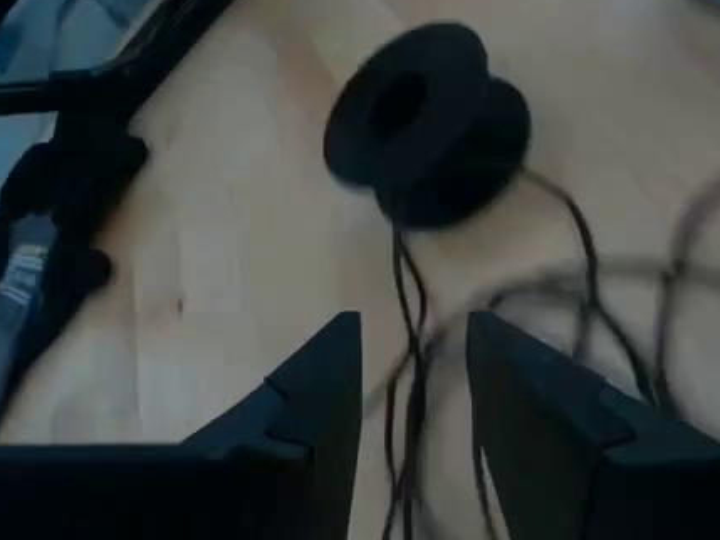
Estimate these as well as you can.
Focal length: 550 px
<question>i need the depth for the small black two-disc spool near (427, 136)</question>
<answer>around 6.8 inches</answer>
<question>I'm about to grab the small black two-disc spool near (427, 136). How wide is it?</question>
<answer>around 2.1 inches</answer>
